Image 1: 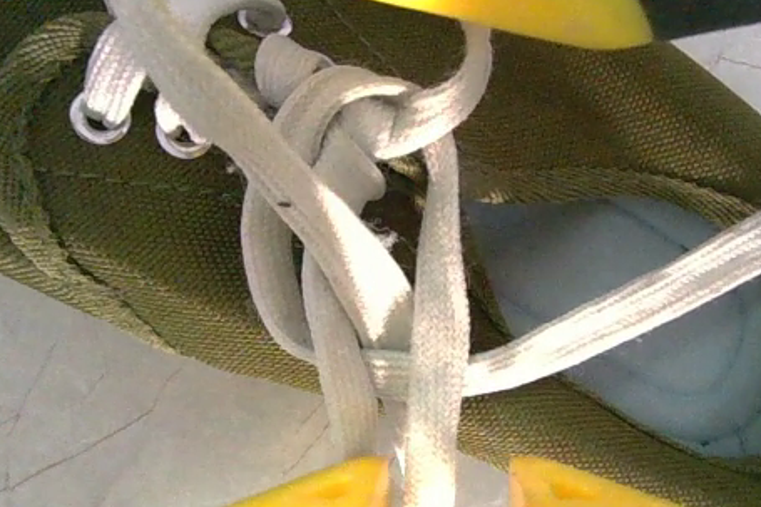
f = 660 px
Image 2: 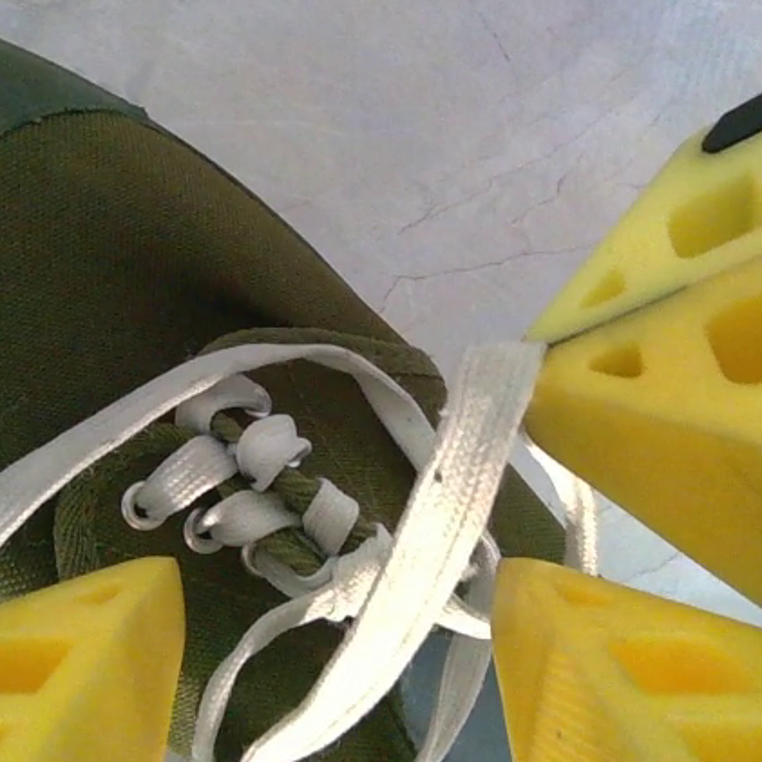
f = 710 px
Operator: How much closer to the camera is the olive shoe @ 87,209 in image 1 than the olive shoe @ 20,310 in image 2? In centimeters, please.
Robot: 3.3 centimeters
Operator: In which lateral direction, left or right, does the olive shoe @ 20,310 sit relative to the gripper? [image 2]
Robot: left
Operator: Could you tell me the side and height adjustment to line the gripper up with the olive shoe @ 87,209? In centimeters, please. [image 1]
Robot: 5.1 centimeters to the left; 3.6 centimeters up
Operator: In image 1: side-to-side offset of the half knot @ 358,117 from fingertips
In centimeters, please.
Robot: 1.3 centimeters to the left
